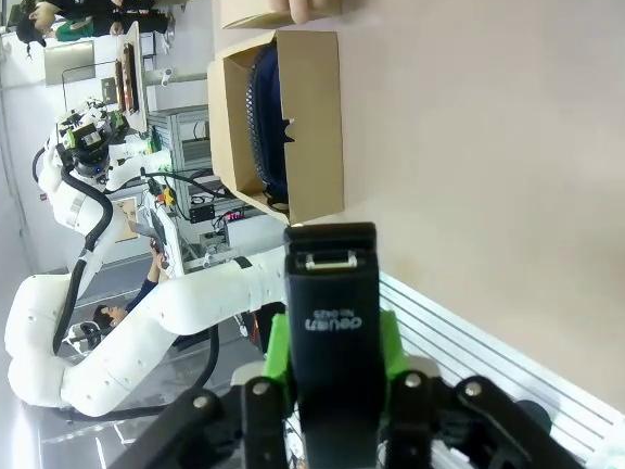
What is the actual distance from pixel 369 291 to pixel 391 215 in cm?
34.4

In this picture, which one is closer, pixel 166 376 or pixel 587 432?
pixel 587 432

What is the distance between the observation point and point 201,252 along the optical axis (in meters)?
2.399

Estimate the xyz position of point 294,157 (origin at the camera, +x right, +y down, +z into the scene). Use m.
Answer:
(-0.022, -0.093, 0.468)

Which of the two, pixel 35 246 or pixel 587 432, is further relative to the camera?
pixel 35 246

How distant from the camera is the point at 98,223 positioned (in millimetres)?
747

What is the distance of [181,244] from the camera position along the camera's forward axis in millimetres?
2367

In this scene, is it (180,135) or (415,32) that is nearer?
(415,32)

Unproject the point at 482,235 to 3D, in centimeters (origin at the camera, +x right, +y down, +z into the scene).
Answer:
(16.0, 0.0, 34.6)

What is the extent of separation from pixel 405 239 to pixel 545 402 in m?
0.323

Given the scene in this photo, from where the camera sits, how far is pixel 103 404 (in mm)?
611

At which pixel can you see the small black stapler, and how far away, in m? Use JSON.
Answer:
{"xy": [332, 316], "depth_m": 0.118}

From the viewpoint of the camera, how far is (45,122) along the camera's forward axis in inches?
180.40

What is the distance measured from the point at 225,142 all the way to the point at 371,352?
0.589 metres

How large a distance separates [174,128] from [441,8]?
198.1 centimetres

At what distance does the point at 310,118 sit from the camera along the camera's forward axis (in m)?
0.464

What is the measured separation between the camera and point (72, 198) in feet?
2.415

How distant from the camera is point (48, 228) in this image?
5.006 m
